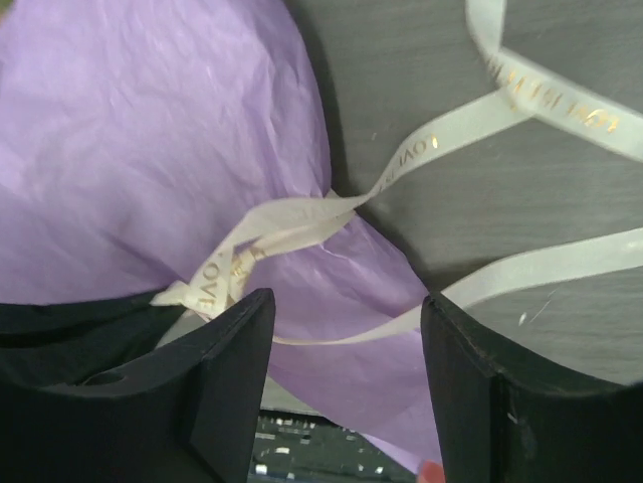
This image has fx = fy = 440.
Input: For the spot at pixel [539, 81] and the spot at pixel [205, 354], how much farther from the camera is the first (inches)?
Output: 6.7 inches
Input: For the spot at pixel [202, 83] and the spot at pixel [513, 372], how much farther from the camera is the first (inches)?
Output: 7.9 inches
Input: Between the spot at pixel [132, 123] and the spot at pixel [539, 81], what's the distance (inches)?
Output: 10.4 inches
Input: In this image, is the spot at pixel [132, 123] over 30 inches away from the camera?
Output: No
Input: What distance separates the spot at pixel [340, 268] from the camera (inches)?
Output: 11.0 inches
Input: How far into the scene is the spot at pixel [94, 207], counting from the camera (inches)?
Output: 12.2 inches
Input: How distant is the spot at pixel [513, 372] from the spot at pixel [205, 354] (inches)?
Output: 2.3 inches
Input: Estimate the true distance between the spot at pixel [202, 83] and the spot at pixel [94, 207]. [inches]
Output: 4.6 inches
